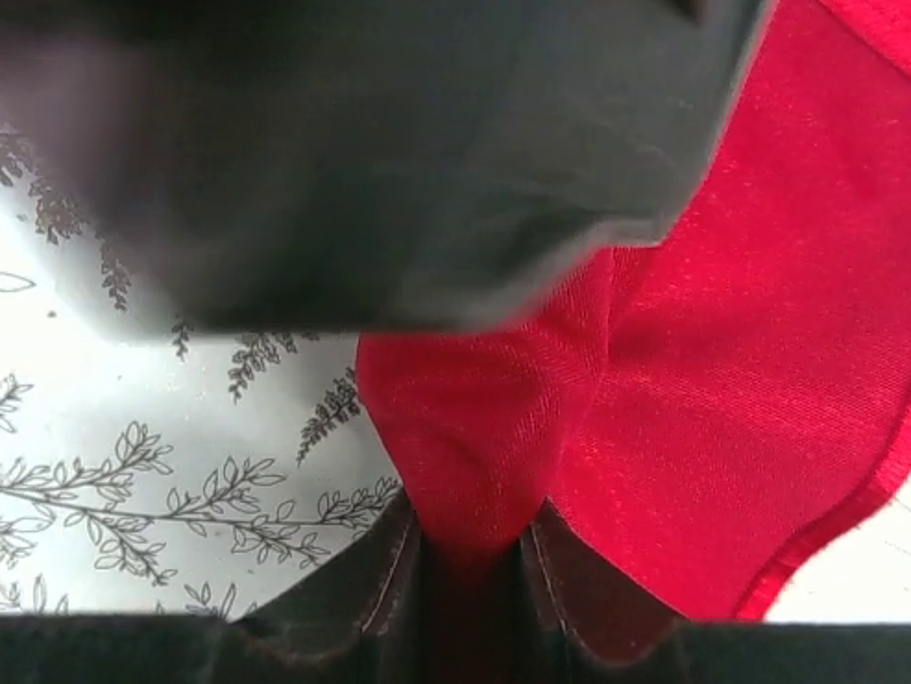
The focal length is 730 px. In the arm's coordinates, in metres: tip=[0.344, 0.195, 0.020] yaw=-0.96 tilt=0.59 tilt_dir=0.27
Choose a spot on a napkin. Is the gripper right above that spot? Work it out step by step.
Napkin: at (775, 263)
Spot straight below the gripper: (472, 493)
Offset right in the picture ≈ 0.064 m
Offset up in the picture ≈ 0.046 m
Picture right, in the arm's axes = (cos(yaw), sin(yaw)) = (cos(-0.96), sin(-0.96)) = (0.574, -0.819)
Picture up, in the arm's axes = (-sin(yaw), cos(yaw)) = (0.819, 0.574)
Move = offset right · picture right + offset up · picture up = 0.064 · (0.574, -0.819) + 0.046 · (0.819, 0.574) = (0.074, -0.026) m
Goal = tip + move = (0.344, 0.195) + (0.074, -0.026) = (0.418, 0.169) m
Distance to move = √(0.074² + (-0.026)²) = 0.078 m
Lined up (within 0.02 m)? 0.078 ≥ 0.02, so no
